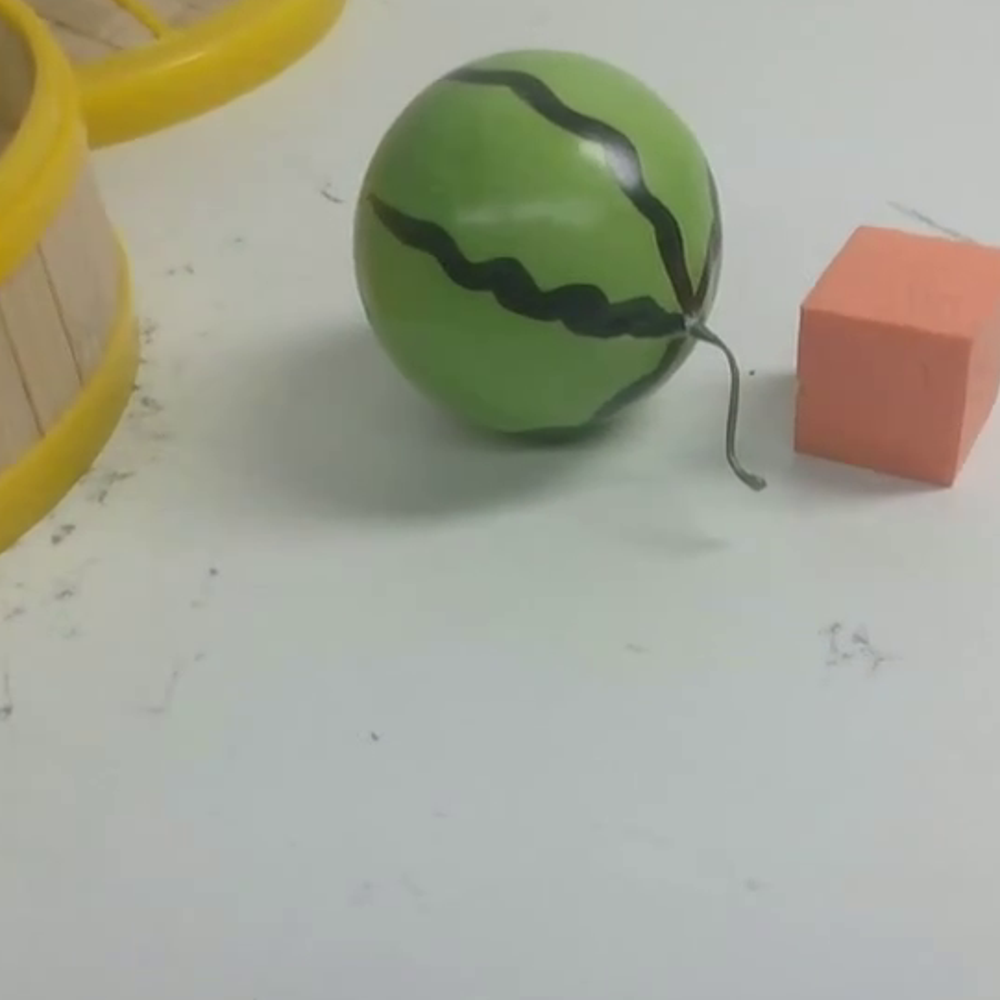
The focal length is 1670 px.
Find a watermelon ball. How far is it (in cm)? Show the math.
Location: (538, 217)
Endpoints: (537, 50), (537, 437)
Span in pixels = 437 - 50 = 387 px
Real span ≈ 7.6 cm
Depth = focal length × real span / span in pixels = 1670 × 7.6 / 387 = 32.8 cm
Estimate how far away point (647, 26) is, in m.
0.508
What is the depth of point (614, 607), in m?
0.330
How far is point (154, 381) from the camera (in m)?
0.400
